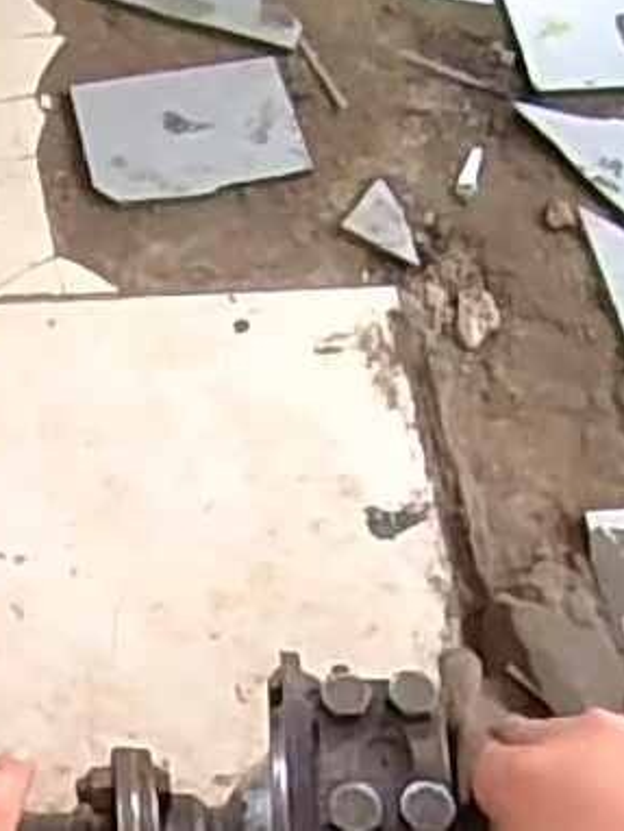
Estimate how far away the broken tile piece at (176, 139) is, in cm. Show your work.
Edge pixels: (81, 152), (298, 119)
Real size ≈ 18.9 cm
Size in pixels = sqrt((298 - 81)^2 + (152 - 119)^2) = 219 px
Focal length ≈ 1310 px
Distance = focal length * real size / size in pixels = 1310 * 18.9 / 219 = 113.1 cm
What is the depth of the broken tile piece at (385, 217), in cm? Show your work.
Edge pixels: (351, 209), (420, 264)
Real size ≈ 7.3 cm
Size in pixels = sqrt((420 - 351)^2 + (264 - 209)^2) = 88 px
Distance = focal length * real size / size in pixels = 1310 * 7.3 / 88 = 108.7 cm
